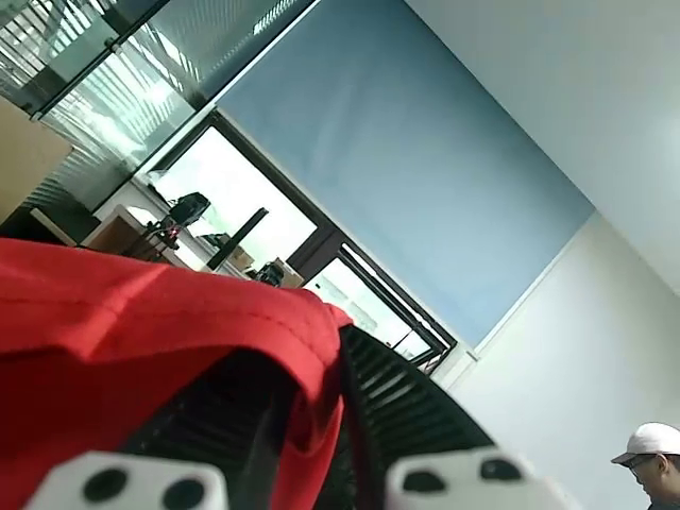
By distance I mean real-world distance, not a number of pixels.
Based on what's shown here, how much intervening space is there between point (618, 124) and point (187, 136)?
6.586 feet

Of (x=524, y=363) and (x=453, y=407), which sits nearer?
(x=453, y=407)

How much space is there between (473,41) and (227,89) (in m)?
1.222

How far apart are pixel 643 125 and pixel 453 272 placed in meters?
1.082

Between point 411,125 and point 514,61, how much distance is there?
1.848ft

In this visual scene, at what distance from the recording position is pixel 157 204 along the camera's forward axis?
2256mm

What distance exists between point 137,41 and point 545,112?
1869mm

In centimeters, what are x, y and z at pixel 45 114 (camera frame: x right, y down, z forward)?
(-98.3, -45.5, 154.6)

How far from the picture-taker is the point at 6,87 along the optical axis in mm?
1383

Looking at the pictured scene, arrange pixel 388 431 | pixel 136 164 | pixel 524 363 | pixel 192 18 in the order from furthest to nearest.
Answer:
pixel 524 363 > pixel 136 164 > pixel 192 18 > pixel 388 431

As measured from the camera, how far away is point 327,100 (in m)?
2.396

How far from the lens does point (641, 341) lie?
2.778 metres

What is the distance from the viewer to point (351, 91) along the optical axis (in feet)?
7.923

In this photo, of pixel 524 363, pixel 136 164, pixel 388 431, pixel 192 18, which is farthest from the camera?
pixel 524 363

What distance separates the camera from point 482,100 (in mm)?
2536

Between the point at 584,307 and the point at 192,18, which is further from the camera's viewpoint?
the point at 584,307

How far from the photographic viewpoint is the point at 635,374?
2.775m

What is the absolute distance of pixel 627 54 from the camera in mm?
1912

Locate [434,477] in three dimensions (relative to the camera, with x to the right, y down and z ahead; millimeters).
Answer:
(13, 35, 76)

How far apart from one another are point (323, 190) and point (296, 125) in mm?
343

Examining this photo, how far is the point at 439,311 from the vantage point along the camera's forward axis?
254.3 centimetres

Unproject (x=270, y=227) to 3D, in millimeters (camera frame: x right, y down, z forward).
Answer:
(-409, -141, 2444)

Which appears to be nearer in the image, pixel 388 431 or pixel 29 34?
pixel 388 431
